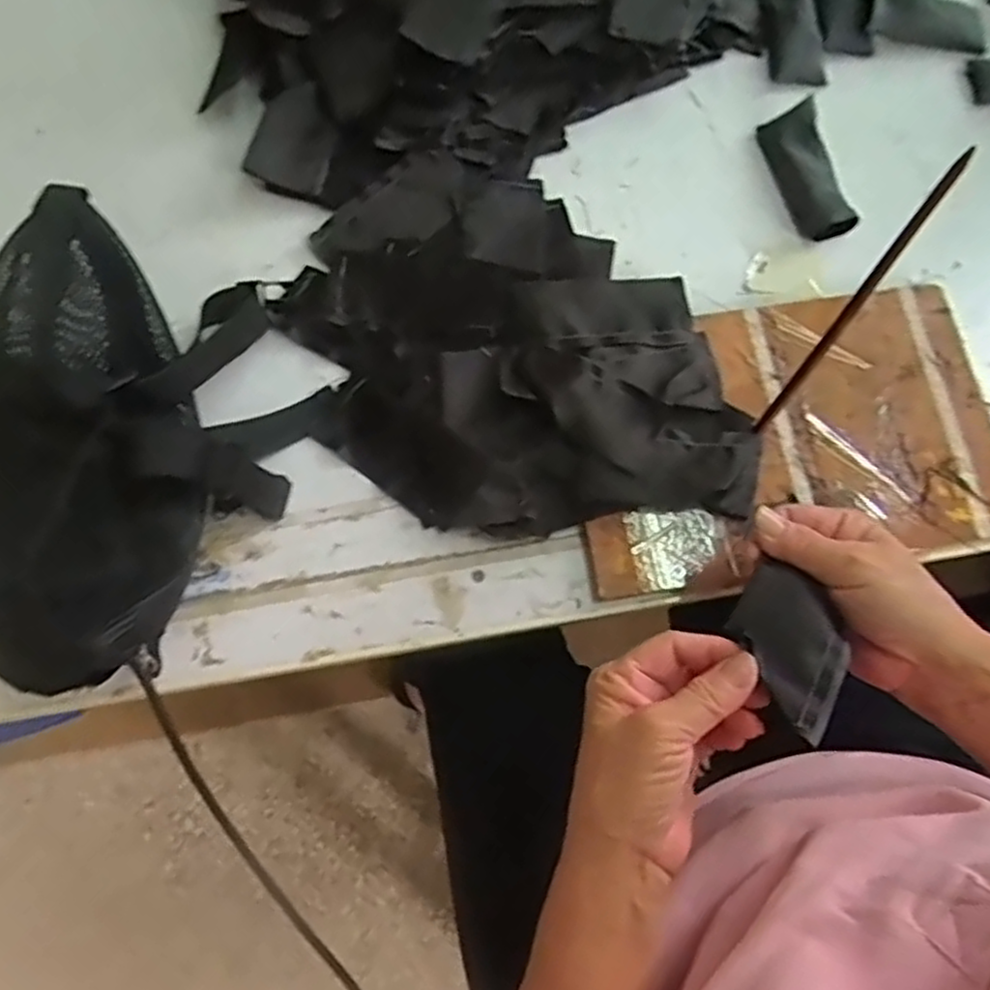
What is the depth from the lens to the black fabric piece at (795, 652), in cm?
35.8
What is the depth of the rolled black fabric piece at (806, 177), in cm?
52.5
